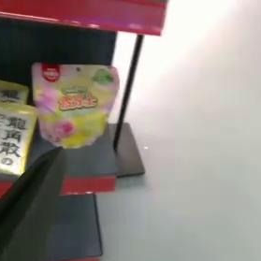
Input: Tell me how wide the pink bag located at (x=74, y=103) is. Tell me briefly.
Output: 6.2 inches
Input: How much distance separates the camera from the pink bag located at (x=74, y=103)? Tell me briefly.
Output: Somewhere near 25.4 inches.
